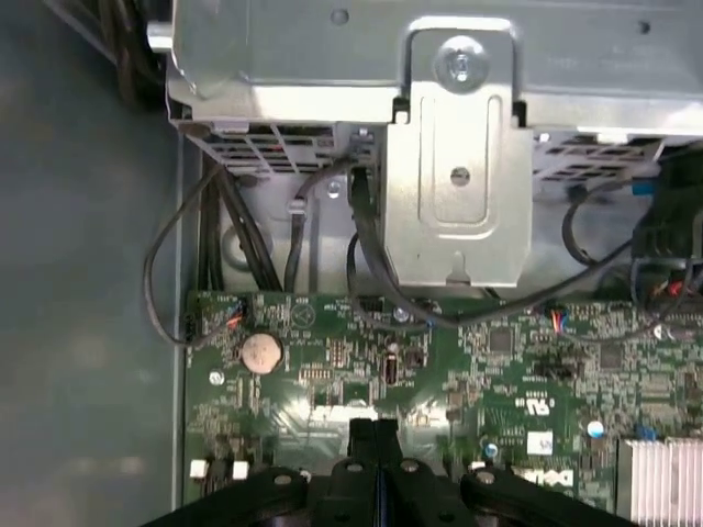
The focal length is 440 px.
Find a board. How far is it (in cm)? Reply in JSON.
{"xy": [313, 424], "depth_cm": 22.4}
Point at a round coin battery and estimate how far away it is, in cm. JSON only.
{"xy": [260, 352], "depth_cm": 21.8}
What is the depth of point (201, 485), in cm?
21.9
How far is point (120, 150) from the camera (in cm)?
15.7
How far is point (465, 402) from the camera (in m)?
0.224
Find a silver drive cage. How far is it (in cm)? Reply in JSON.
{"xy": [457, 165], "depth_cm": 14.2}
